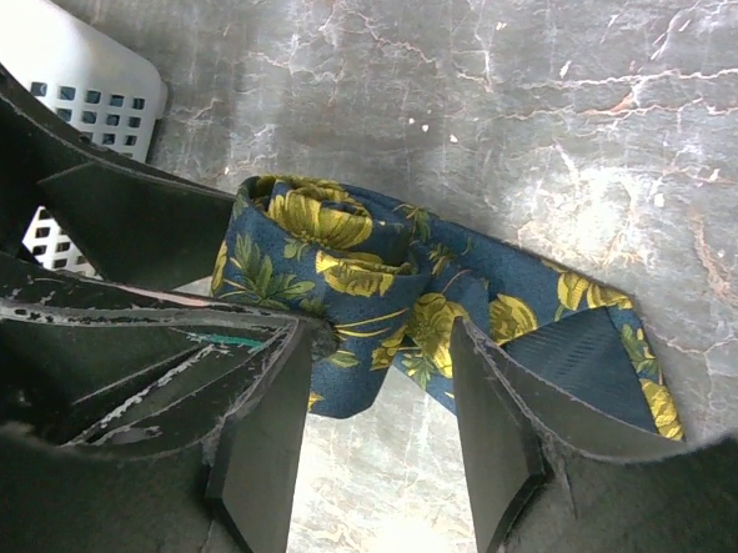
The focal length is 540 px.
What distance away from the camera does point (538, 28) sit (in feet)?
0.595

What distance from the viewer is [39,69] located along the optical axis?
238 millimetres

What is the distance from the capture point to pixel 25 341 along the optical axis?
0.435 ft

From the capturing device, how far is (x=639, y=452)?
0.062 meters

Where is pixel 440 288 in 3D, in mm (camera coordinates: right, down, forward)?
(24, 4, 184)

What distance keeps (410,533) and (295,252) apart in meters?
0.140

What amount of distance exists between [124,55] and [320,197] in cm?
17.8

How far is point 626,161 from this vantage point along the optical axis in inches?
6.58

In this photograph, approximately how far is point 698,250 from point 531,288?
0.051m

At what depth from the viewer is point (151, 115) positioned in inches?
11.96

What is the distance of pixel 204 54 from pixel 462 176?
0.568 ft

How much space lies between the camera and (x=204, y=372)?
151mm

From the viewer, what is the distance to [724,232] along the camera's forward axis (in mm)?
152

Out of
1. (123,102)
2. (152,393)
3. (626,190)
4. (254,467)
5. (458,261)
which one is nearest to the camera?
(254,467)

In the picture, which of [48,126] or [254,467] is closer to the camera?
[254,467]

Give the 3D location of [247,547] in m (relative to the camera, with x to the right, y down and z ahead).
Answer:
(-0.018, 0.041, 0.081)

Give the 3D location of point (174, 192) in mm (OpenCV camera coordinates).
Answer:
(-70, -30, 196)

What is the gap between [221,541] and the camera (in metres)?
0.070

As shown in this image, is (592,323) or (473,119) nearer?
(592,323)

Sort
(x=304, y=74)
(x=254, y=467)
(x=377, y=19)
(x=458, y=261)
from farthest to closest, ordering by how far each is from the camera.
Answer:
(x=304, y=74), (x=377, y=19), (x=458, y=261), (x=254, y=467)

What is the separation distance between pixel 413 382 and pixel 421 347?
35 millimetres

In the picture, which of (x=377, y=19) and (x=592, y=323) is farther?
(x=377, y=19)

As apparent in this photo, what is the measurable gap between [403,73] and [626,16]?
3.29 inches
